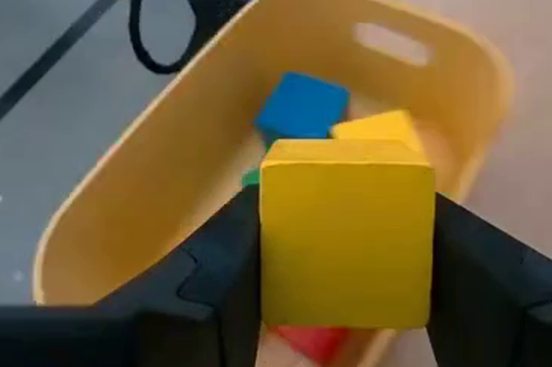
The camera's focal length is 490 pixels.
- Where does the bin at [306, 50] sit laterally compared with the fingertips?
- Left by 0.6 centimetres.
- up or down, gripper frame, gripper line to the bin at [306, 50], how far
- Up by 1.6 centimetres.
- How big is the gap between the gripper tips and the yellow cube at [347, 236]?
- 2.7 centimetres.
